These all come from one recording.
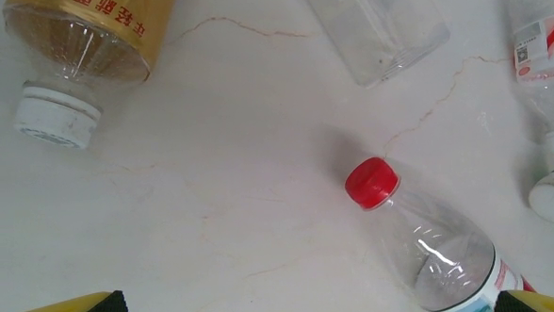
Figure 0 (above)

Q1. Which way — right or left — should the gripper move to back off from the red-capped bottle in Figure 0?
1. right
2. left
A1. 2. left

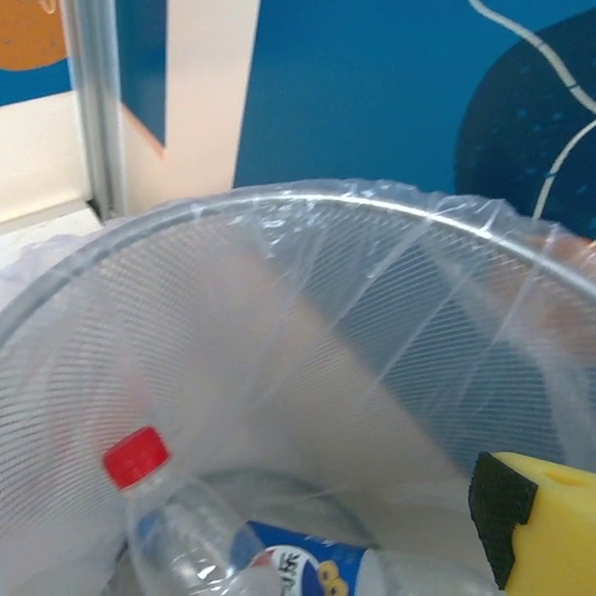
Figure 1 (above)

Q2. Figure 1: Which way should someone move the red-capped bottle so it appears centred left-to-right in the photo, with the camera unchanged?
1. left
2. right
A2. 2. right

